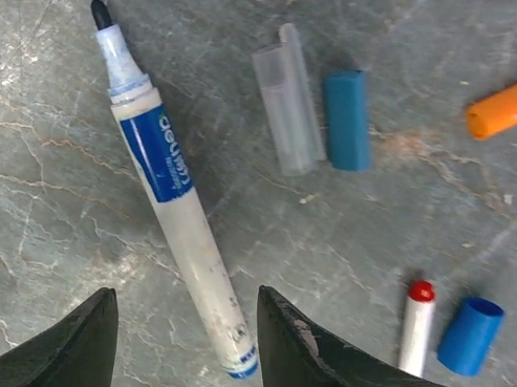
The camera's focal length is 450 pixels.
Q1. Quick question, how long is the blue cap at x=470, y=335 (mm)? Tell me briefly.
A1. Maybe 33 mm.

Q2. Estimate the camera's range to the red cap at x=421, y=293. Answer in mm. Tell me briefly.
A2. Around 177 mm.

